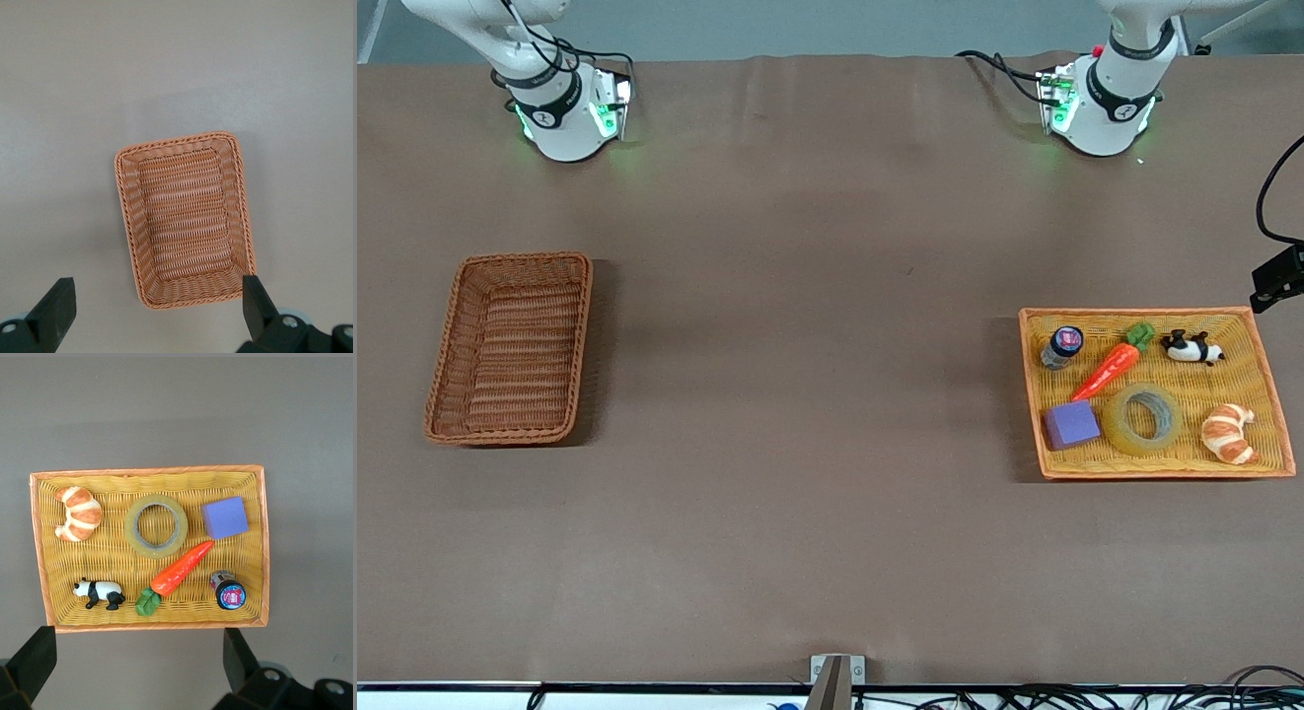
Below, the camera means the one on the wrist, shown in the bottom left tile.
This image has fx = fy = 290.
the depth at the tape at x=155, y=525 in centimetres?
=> 54.5
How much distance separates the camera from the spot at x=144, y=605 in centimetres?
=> 52.2
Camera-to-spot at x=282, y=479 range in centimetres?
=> 55.5
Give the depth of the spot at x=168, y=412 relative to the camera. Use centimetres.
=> 52.7
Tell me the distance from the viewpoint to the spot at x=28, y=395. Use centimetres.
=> 50.6
